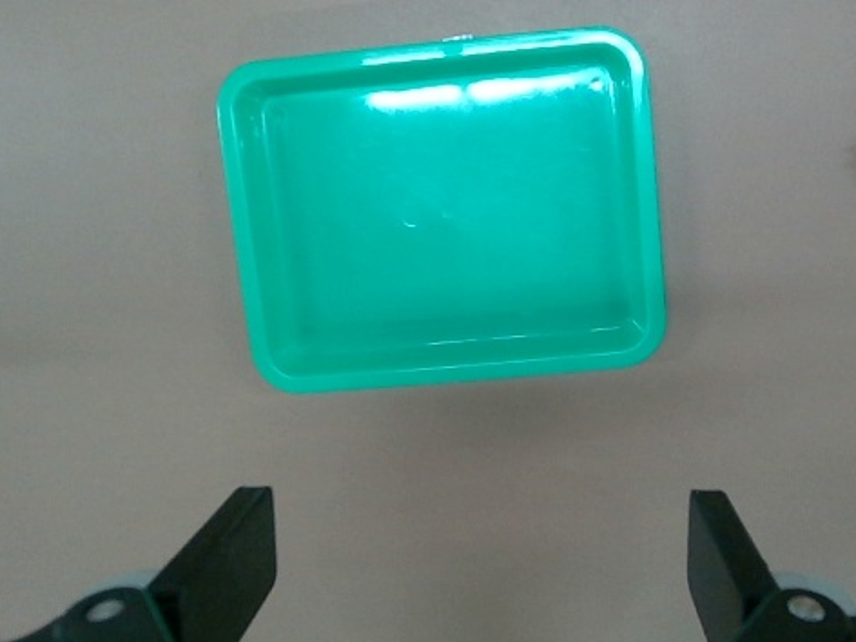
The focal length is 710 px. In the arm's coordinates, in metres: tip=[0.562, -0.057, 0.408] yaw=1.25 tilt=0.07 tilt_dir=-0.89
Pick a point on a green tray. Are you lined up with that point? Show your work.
Green tray: pixel (443, 200)
Where the gripper would land: (534, 243)
Gap right in the image ≈ -0.073 m
Gap up in the image ≈ 0.036 m
Image right, in the arm's axes = (cos(yaw), sin(yaw)) = (cos(1.25), sin(1.25)) = (0.315, 0.949)
Image up, in the arm's axes = (-sin(yaw), cos(yaw)) = (-0.949, 0.315)
Move = gap right × image right + gap up × image up = -0.073 × (0.315, 0.949) + 0.036 × (-0.949, 0.315) = (-0.057, -0.058) m
Goal = tip + move = (0.562, -0.057) + (-0.057, -0.058) = (0.505, -0.115) m
Length of the move = √((-0.057)² + (-0.058)²) = 0.081 m
Lined up (within 0.02 m)? 0.081 ≥ 0.02, so no
